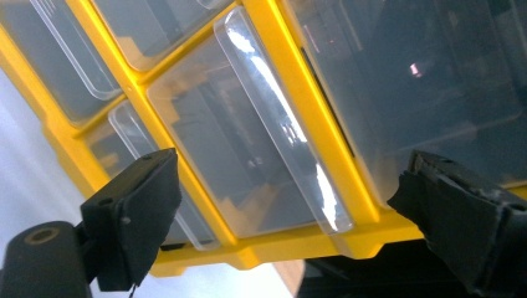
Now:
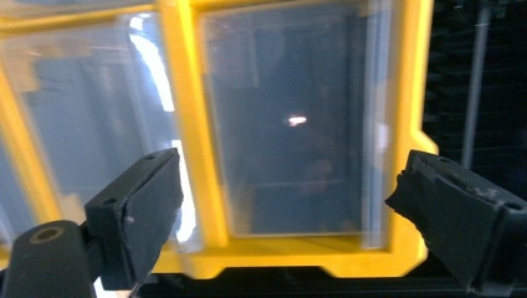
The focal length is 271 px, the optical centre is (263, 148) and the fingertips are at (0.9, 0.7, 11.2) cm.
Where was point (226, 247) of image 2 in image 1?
[378, 222]
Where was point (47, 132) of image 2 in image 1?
[197, 156]
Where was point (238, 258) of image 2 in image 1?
[395, 232]
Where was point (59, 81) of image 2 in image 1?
[193, 114]
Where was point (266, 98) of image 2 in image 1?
[376, 57]
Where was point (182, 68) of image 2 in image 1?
[279, 51]
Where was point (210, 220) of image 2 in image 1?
[353, 196]
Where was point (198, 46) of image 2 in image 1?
[288, 23]
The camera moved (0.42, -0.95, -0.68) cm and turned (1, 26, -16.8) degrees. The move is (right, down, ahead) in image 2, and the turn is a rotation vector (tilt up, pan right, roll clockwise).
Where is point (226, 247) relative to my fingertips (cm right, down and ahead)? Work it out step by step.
In image 1: (378, 222)
Lens distortion: small
With the camera's turn undone = (378, 222) rotated by (-1, -26, 16.8) degrees = (226, 233)
Shift in y = 233 - 247 = -14 px
Pixels from centre = 233 - 148 = 85 px
Depth = (focal length × move down - pixels from centre × move ahead) / shift = (271 × (-0.95) - 85 × (-0.68)) / (-14) = (-257.45 - (-57.8)) / (-14) = -199.65 / (-14) = 14.3 cm
Right of the camera = (x - centre x) × depth / focal length = (226 - 263) × 14.3 / 271 = -2.0 cm
Down from the camera = (y - centre y) × depth / focal length = (247 - 148) × 14.3 / 271 = 5.2 cm
Offset = (right, down, depth) - fingertips = (-2.0, 5.2, 14.3) - (0.9, 0.7, 11.2) = (-2.9, 4.5, 3.1) cm
Between the fingers? no
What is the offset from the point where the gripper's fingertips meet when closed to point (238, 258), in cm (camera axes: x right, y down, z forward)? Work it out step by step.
In image 1: (395, 232)
Lens distortion: small
With the camera's turn undone = (395, 232) rotated by (-1, -26, 16.8) degrees = (237, 245)
Shift in y = 245 - 258 = -13 px
Pixels from centre = 245 - 148 = 97 px
Depth = (focal length × move down - pixels from centre × move ahead) / shift = (271 × (-0.95) - 97 × (-0.68)) / (-13) = (-257.45 - (-65.96)) / (-13) = -191.49 / (-13) = 14.7 cm
Right of the camera = (x - centre x) × depth / focal length = (238 - 263) × 14.7 / 271 = -1.4 cm
Down from the camera = (y - centre y) × depth / focal length = (258 - 148) × 14.7 / 271 = 6.0 cm
Offset = (right, down, depth) - fingertips = (-1.4, 6.0, 14.7) - (0.9, 0.7, 11.2) = (-2.3, 5.3, 3.5) cm
Between the fingers? no
